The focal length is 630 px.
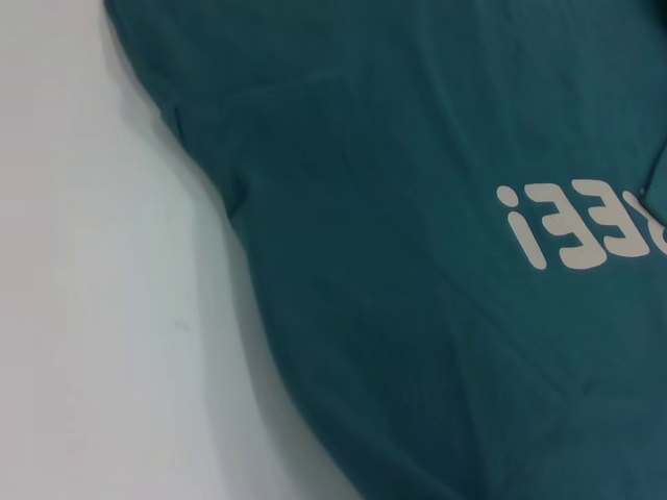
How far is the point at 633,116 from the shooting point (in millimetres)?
434

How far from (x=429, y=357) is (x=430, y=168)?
0.109 metres

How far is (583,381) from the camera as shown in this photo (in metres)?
0.282

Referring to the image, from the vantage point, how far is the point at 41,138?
24.5cm

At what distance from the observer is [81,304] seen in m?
0.216

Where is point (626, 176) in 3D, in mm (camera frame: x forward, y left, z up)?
(390, -182, 47)

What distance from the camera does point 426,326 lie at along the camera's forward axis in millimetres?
263

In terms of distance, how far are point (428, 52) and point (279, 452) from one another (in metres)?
0.259

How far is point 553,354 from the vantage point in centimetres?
28.4

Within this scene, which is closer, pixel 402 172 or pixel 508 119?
pixel 402 172

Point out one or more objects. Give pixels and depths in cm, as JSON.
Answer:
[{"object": "shirt", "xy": [438, 208], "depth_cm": 30.7}]

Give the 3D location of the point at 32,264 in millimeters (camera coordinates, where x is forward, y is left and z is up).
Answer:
(217, 99, -4)

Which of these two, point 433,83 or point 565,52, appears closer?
point 433,83

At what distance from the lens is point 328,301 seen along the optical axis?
24.9 cm

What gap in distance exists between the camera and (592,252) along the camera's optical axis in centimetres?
33.6

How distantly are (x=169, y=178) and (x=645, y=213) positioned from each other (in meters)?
0.278

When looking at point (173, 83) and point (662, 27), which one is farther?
point (662, 27)

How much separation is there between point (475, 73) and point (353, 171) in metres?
0.138
